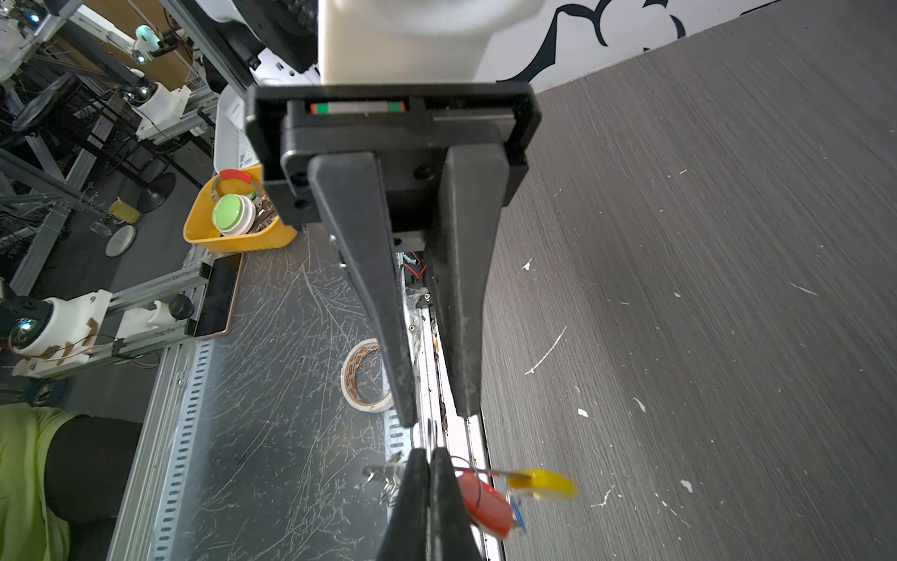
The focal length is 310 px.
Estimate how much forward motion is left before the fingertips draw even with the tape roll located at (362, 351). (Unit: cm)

About 30.9 centimetres along the axis.

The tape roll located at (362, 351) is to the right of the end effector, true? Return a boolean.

false

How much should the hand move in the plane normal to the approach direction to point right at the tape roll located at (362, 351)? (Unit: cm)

Move the gripper 9.1 centimetres left and 20.3 centimetres down.

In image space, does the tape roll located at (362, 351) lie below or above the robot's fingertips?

The tape roll located at (362, 351) appears above the robot's fingertips in the image.

